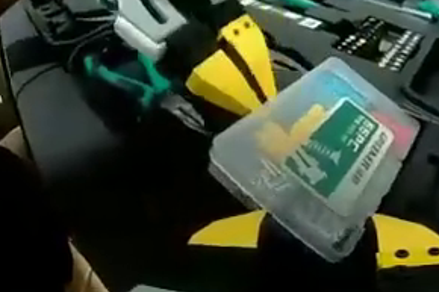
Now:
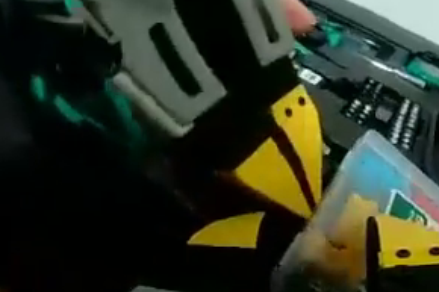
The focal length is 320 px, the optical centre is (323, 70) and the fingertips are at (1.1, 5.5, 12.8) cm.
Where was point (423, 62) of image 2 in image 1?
out of view
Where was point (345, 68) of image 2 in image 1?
[348, 11]
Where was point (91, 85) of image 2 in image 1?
[130, 58]
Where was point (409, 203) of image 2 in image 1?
[358, 109]
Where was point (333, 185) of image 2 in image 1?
[285, 90]
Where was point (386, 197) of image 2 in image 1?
[334, 102]
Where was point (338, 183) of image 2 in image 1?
[289, 89]
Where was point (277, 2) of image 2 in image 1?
out of view
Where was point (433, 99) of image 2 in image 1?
out of view
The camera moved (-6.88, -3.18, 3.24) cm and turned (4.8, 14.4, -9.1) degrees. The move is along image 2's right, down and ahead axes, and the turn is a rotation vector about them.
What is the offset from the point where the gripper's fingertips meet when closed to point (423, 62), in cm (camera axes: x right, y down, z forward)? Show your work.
Match in image 1: out of view, so can't triangulate
Depth by eye ≈ 36.1 cm
Right of the camera ≈ 11.6 cm
Down from the camera ≈ -0.9 cm
From the fingertips = (right, down, depth) − fingertips = (11.6, -0.9, 36.1) − (1.1, 5.5, 12.8) = (10.5, -6.4, 23.3) cm
Is that point where the fingertips would close? no
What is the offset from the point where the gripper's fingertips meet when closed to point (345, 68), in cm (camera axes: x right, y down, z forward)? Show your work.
Match in image 1: (348, 11)
Lens distortion: small
Corrected for the turn = (348, 11) rotated by (-4.8, -14.4, 9.1) degrees = (274, 36)
Disparity in x = 274 − 345 = -71 px
Pixels from centre = 274 − 323 = -49 px
Depth = (focal length × move right − pixels from centre × move ahead) ÷ disparity = (320 × (-6.88) − (-49) × 3.24) ÷ (-71) = (-2201.6 − (-158.76)) ÷ (-71) = -2042.84 ÷ (-71) = 28.8 cm
Right of the camera = (x − centre x) × depth ÷ focal length = (345 − 323) × 28.8 ÷ 320 = 2.0 cm
Down from the camera = (y − centre y) × depth ÷ focal length = (68 − 70) × 28.8 ÷ 320 = -0.2 cm
From the fingertips = (right, down, depth) − fingertips = (2.0, -0.2, 28.8) − (1.1, 5.5, 12.8) = (0.9, -5.7, 16.0) cm
Is that point where the fingertips would close? no
